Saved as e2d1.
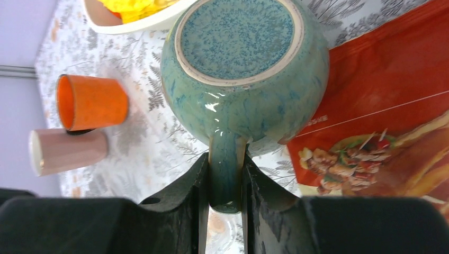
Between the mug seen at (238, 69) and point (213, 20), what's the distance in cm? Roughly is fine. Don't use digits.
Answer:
four centimetres
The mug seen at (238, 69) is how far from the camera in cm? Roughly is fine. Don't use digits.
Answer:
twelve centimetres
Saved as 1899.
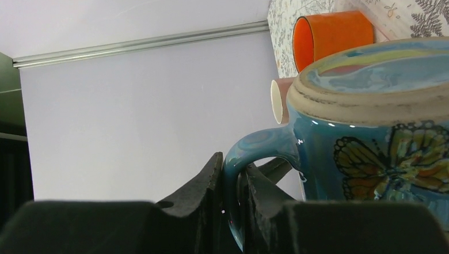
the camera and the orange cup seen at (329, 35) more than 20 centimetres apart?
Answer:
yes
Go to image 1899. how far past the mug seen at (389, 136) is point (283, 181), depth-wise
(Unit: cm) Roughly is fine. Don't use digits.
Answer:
seventy-seven centimetres
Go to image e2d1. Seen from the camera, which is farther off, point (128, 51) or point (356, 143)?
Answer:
point (128, 51)
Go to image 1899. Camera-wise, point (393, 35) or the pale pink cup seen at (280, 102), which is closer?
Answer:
point (393, 35)
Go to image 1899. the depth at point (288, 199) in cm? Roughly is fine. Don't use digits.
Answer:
eight centimetres
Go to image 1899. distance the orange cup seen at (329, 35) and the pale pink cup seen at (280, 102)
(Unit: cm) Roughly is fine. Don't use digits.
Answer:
fourteen centimetres
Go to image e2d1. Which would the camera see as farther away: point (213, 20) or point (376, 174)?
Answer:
point (376, 174)
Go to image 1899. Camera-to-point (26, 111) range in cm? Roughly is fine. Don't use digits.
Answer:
ninety-three centimetres
